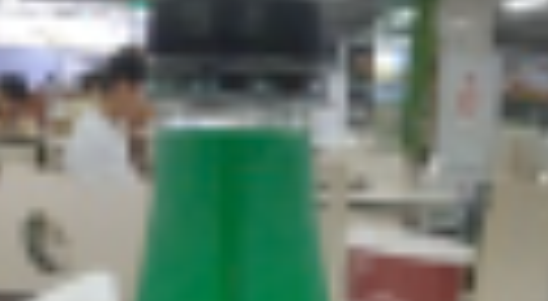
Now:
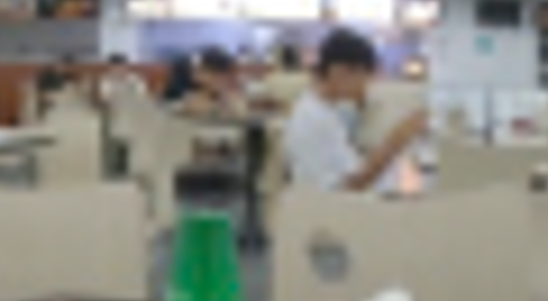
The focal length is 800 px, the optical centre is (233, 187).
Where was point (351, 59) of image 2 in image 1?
[133, 76]
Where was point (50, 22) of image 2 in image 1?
out of view
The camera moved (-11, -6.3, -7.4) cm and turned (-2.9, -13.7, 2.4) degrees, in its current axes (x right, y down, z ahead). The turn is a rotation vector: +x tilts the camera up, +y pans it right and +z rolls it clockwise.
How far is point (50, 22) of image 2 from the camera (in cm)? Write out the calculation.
In image 1: out of view, so can't triangulate
Depth ~ 775.3 cm
